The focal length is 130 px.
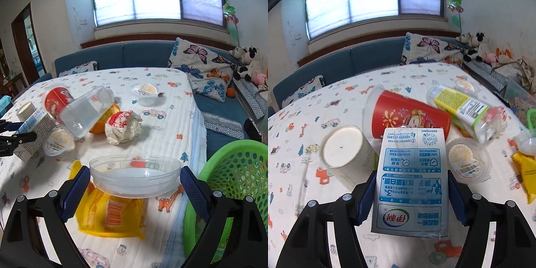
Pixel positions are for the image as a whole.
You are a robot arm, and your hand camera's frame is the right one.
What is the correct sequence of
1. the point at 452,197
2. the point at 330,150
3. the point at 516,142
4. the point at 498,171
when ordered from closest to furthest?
the point at 452,197 < the point at 330,150 < the point at 498,171 < the point at 516,142

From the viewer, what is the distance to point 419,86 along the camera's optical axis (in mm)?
331

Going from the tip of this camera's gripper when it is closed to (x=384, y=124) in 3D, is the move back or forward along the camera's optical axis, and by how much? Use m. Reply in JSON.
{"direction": "forward", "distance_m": 0.036}

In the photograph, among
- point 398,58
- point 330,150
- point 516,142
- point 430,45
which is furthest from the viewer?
point 398,58

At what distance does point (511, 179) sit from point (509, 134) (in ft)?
0.352

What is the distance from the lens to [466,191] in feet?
0.248

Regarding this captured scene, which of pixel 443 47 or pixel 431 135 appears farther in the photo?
pixel 443 47

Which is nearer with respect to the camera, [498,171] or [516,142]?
[498,171]

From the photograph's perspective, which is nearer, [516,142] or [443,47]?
[516,142]

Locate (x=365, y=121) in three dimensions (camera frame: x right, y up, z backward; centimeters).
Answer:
(-4.7, 1.7, -16.1)

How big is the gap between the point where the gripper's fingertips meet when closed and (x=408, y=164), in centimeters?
2.6

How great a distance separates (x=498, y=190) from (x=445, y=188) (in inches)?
5.02

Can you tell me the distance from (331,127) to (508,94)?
1002mm

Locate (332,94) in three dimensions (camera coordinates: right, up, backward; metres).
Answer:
(-0.226, 0.129, -0.357)

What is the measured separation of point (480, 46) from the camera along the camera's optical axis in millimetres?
813

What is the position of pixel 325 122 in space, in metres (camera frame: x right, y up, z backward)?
(-0.185, 0.030, -0.269)

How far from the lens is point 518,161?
147mm

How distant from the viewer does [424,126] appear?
0.161 meters

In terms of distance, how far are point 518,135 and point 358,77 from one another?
519 mm

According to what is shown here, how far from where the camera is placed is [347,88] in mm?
366

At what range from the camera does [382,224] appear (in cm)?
7.9

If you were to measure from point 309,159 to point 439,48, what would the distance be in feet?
3.914

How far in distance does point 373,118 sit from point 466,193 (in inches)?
5.31

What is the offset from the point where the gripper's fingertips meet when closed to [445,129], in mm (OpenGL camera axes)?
(48, 47, -33)

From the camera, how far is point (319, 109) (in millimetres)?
312

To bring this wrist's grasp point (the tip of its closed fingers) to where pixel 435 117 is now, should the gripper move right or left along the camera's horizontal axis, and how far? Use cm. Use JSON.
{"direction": "right", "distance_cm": 3.6}

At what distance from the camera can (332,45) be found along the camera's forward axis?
985 millimetres
